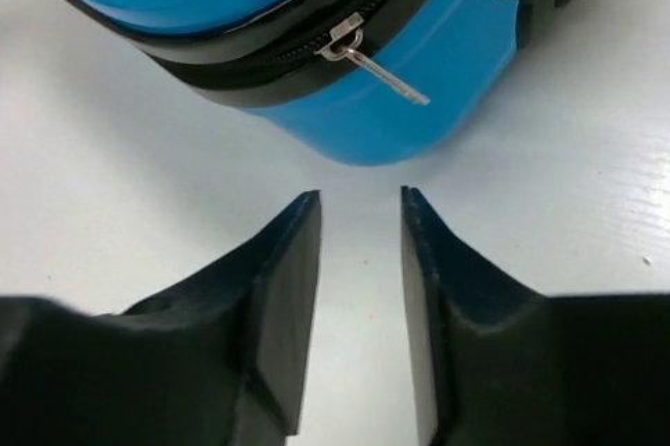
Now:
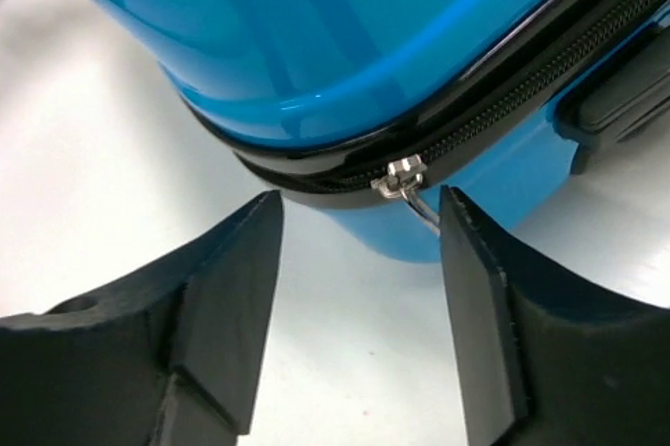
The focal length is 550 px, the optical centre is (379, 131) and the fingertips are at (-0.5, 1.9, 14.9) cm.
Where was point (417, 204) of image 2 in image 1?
[370, 64]
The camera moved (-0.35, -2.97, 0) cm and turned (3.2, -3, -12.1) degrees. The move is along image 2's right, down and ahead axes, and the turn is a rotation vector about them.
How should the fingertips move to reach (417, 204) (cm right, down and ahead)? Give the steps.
Match in image 1: (370, 64)
Lens distortion: small
With the camera's turn undone = (370, 64) rotated by (-3.2, 3, 12.1) degrees = (410, 97)
Disparity in y = 97 - 204 = -107 px
Pixels from centre = 97 - 131 = -34 px
Depth = (focal length * move down - pixels from centre * move ahead) / disparity = (550 * (-2.97) - (-34) * 0) / (-107) = (-1633.5 - 0) / (-107) = -1633.5 / (-107) = 15.3 cm
Right of the camera = (x - centre x) * depth / focal length = (417 - 379) * 15.3 / 550 = 1.1 cm
Down from the camera = (y - centre y) * depth / focal length = (204 - 131) * 15.3 / 550 = 2.0 cm
Offset = (right, down, depth) - fingertips = (1.1, 2.0, 15.3) - (-0.5, 1.9, 14.9) = (1.6, 0.1, 0.4) cm
Between the fingers? yes
